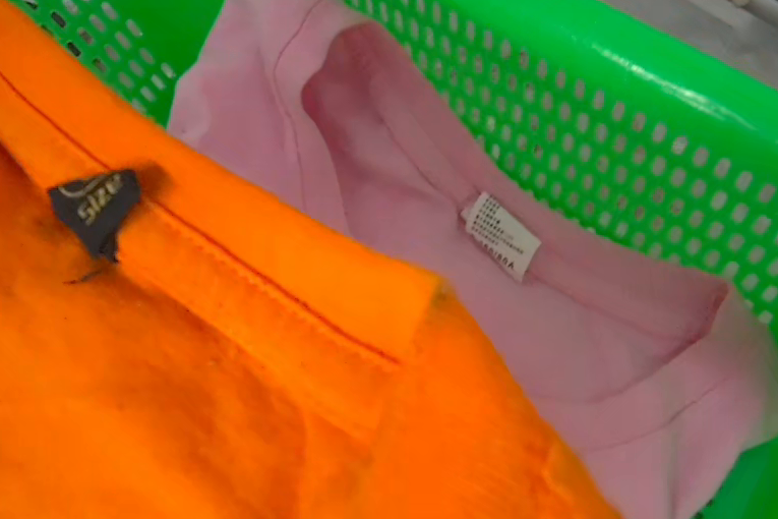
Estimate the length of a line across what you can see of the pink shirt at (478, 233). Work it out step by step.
Actual size: about 25.4 cm
Endpoints: (225, 6), (734, 463)
Apparent size = sqrt((734 - 225)^2 + (463 - 6)^2) = 684 px
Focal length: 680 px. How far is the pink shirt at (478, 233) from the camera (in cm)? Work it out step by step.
Depth = focal length * actual size / apparent size = 680 * 25.4 / 684 = 25.3 cm
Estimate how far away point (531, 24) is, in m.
0.221
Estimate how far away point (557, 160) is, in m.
0.253
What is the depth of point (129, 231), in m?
0.119
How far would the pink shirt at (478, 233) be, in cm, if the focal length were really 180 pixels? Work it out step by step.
Depth = focal length * actual size / apparent size = 180 * 25.4 / 684 = 6.7 cm
